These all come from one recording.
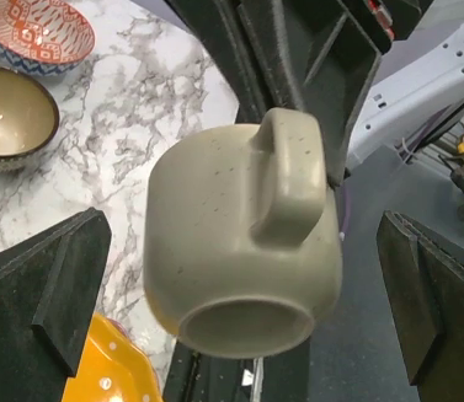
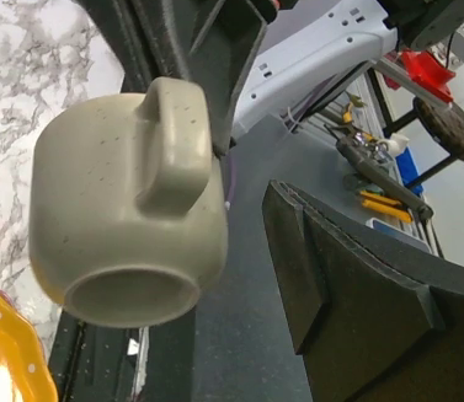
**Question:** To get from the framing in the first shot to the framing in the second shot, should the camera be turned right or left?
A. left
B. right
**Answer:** B

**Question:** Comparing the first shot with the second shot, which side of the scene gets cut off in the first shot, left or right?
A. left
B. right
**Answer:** B

